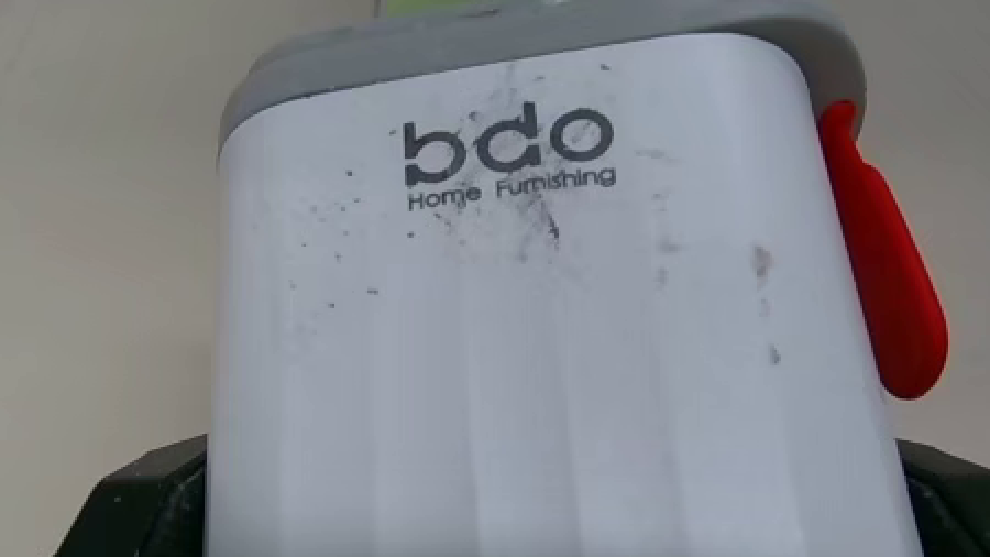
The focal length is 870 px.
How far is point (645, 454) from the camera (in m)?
0.066
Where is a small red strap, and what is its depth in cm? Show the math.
Position in the image: (900, 300)
Edge pixels: (849, 104), (924, 392)
Size in the image = sqrt((924 - 849)**2 + (392 - 104)**2) = 298 px
Real size ~ 3.1 cm
Depth = focal length * real size / size in the image = 870 * 3.1 / 298 = 9.1 cm
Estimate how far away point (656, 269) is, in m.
0.071
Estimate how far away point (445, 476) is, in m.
0.067
